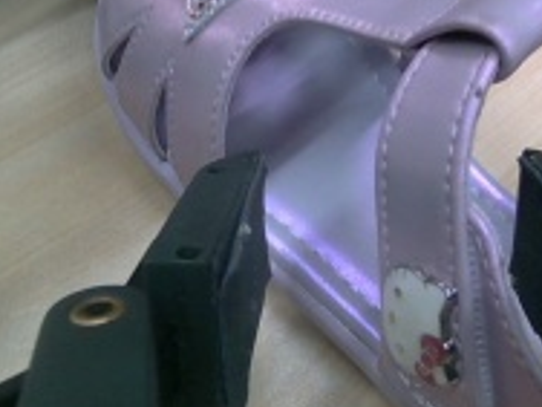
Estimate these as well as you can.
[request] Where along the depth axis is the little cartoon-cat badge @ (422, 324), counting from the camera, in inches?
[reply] Roughly 3.4 in from the viewpoint.
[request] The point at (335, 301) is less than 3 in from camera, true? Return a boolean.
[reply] False
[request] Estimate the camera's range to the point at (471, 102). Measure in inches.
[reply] Close to 3.0 in.
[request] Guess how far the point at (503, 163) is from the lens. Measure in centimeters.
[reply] The point at (503, 163) sits about 15.9 cm away.
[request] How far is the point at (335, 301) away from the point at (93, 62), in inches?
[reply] Roughly 3.6 in.
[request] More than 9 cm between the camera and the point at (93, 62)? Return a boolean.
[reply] True
